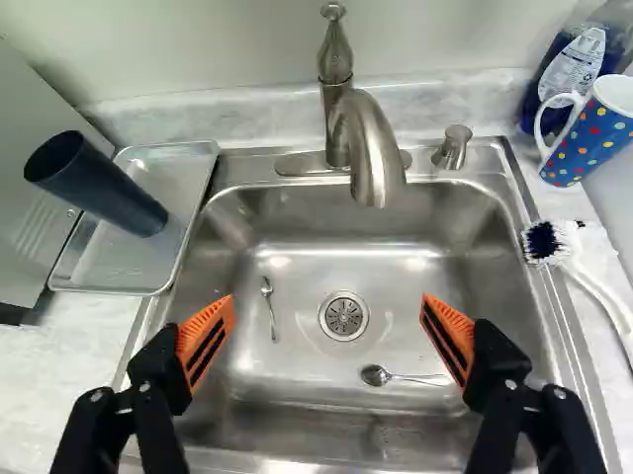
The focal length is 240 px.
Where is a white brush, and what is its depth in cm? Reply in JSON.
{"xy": [550, 242], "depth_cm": 30.3}
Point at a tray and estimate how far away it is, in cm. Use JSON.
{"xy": [104, 259], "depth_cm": 41.8}
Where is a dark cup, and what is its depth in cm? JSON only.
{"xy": [66, 167], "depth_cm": 27.8}
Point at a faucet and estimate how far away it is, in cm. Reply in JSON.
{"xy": [361, 143], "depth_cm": 20.6}
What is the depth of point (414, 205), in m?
0.475
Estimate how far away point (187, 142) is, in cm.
49.1
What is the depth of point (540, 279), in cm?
32.8
